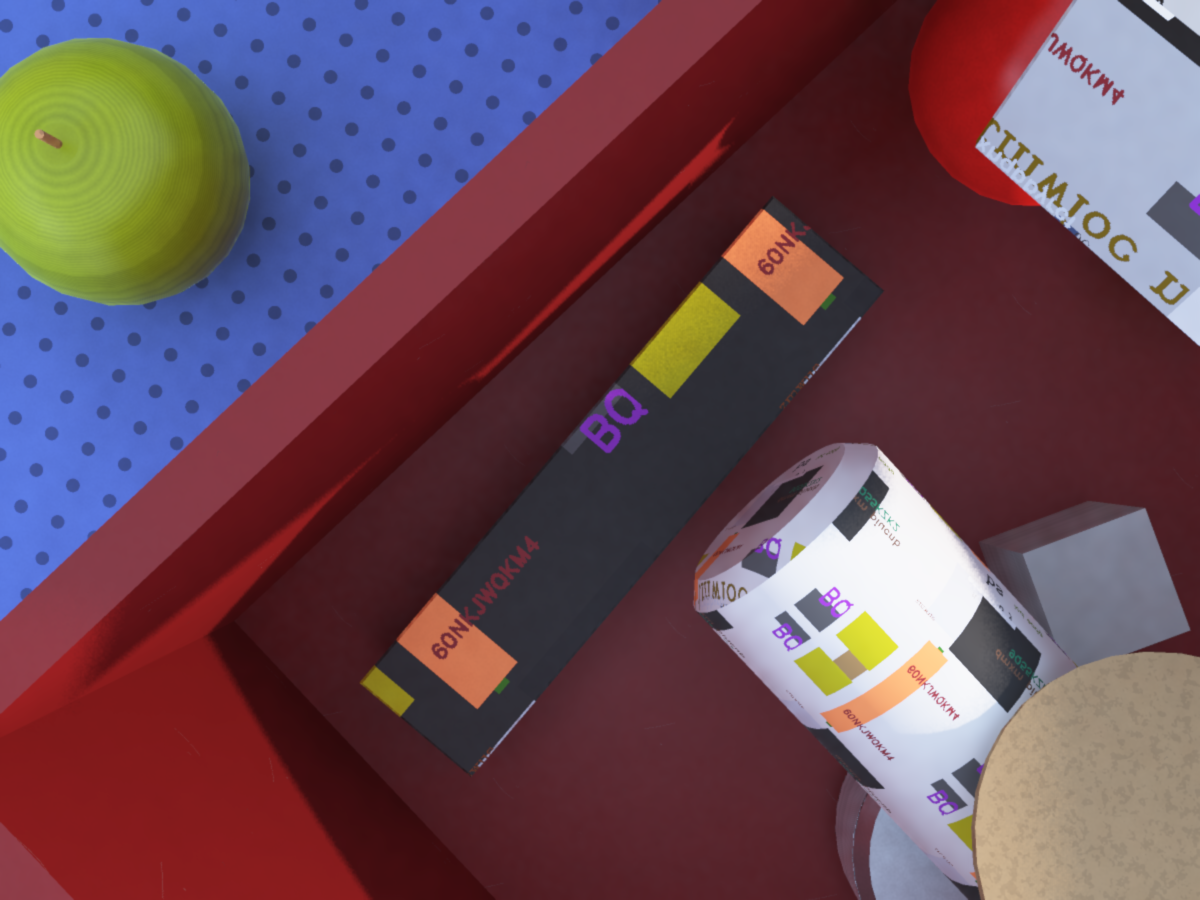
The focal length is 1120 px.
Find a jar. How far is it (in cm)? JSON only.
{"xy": [878, 637], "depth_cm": 27.3}
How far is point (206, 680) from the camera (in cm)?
32.8
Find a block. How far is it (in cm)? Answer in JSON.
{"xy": [1090, 579], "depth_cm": 33.9}
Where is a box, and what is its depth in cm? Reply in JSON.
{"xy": [622, 486], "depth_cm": 34.0}
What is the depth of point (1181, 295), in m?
0.21
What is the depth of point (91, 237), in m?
0.32
